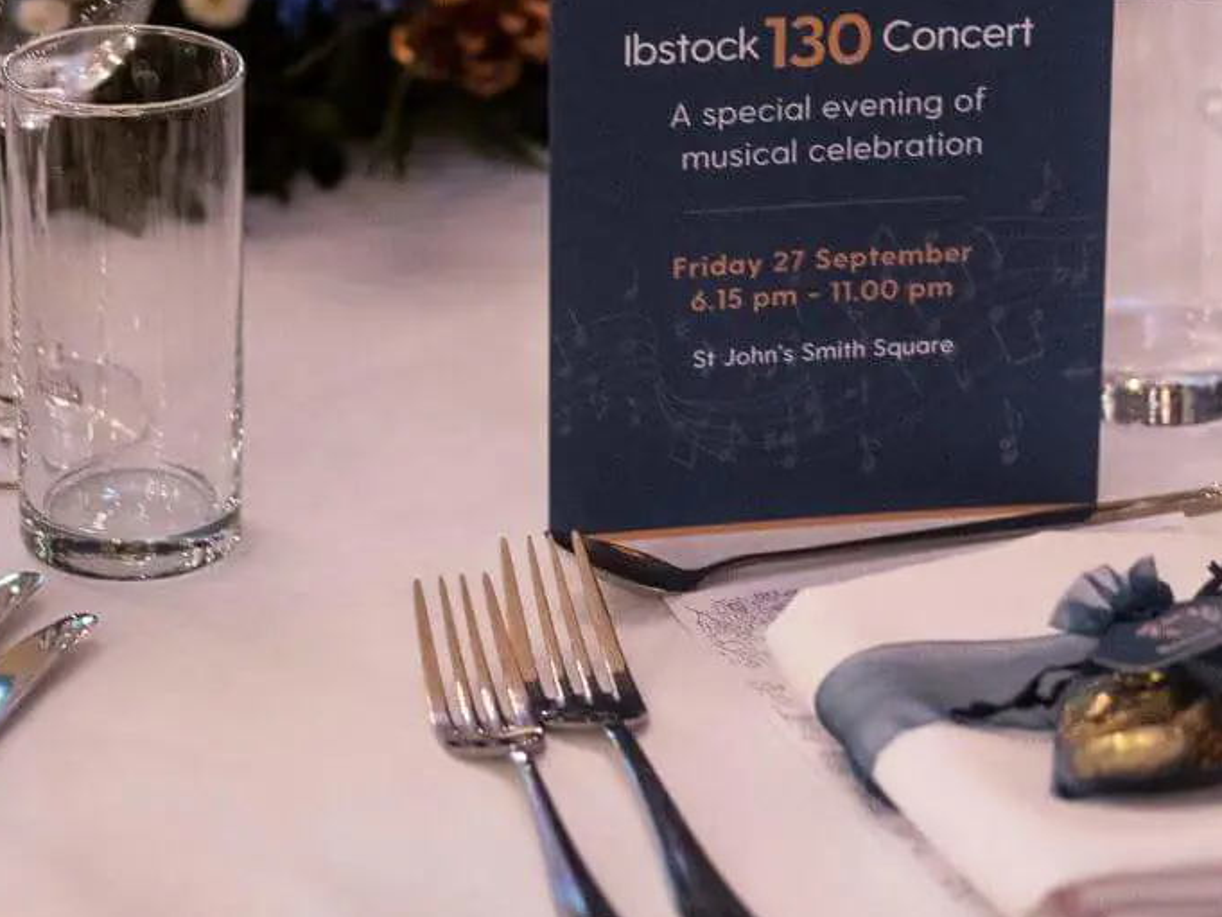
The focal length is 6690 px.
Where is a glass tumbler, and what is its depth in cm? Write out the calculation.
Pixel: (131, 300)
Opposite edges: (124, 34), (139, 571)
Size in pixels = √((139 - 124)² + (571 - 34)²) = 537 px
Actual size ≈ 14.8 cm
Depth = focal length × actual size / size in pixels = 6690 × 14.8 / 537 = 184.4 cm
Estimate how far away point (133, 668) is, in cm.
180.6
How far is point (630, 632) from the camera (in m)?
1.82
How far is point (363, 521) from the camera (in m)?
1.88
